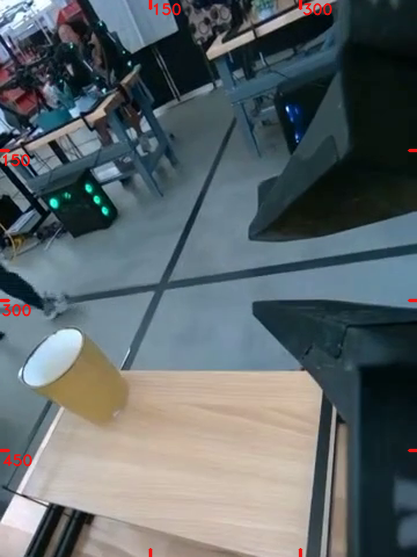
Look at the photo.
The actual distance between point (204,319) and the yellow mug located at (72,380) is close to 1.6 m.
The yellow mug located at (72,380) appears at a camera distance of 0.4 m.
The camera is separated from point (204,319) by 2.1 m.
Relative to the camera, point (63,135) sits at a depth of 3.1 m.
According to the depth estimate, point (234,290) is 2.1 m from the camera.
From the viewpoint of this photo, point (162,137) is 3.7 m away.
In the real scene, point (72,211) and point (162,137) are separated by 1.1 m, point to point.
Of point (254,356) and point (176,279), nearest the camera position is point (254,356).
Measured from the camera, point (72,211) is 3.4 m away.
